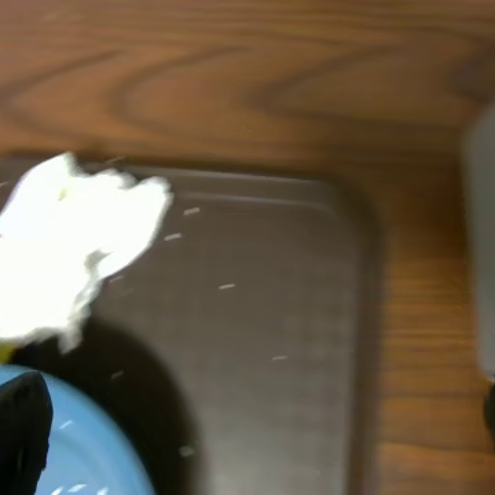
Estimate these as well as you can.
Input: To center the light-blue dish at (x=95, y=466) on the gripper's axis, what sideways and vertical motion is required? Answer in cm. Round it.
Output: It's 10 cm left and 16 cm down in the gripper's frame.
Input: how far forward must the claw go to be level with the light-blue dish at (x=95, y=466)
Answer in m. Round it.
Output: It's 0.12 m.
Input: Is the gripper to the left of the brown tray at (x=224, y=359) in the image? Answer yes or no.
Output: no
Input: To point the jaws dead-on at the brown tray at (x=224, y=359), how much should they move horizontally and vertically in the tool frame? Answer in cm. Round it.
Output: Aligning the claw with the brown tray at (x=224, y=359) in gripper coordinates takes 2 cm left and 11 cm down.
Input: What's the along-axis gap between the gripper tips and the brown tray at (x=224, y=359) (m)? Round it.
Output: Close to 0.15 m.
